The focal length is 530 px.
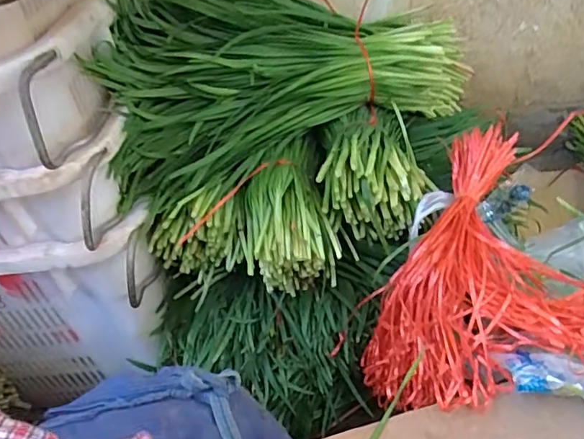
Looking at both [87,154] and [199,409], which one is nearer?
[199,409]

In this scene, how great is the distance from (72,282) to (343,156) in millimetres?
358

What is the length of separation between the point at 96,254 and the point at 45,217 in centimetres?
6.7

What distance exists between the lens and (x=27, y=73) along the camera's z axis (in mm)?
470

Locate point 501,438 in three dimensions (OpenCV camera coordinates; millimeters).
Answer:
(180, 188, 440)

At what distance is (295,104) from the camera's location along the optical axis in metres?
0.676

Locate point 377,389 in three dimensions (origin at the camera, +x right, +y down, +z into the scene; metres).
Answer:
(0.100, 0.197, 0.605)

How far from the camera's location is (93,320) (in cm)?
70.2

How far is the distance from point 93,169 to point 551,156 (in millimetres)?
1095

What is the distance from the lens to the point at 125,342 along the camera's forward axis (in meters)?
0.735

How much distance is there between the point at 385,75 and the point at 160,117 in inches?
11.49

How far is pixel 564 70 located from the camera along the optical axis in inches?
45.11

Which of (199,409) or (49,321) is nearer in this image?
(199,409)

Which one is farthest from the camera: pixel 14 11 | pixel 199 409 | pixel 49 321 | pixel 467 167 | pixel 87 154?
pixel 49 321

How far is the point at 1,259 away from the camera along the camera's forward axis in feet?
1.974

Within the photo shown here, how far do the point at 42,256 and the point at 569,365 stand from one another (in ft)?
1.769

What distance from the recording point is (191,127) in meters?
0.660

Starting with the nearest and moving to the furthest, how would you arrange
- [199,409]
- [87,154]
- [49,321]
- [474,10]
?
[199,409] < [87,154] < [49,321] < [474,10]

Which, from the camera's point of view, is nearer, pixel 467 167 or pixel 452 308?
pixel 452 308

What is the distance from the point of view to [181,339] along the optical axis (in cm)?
75.3

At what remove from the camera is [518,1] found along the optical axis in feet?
3.489

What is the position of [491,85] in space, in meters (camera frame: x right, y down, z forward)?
(0.447, -0.300, 1.175)

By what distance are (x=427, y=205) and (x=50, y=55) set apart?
416mm
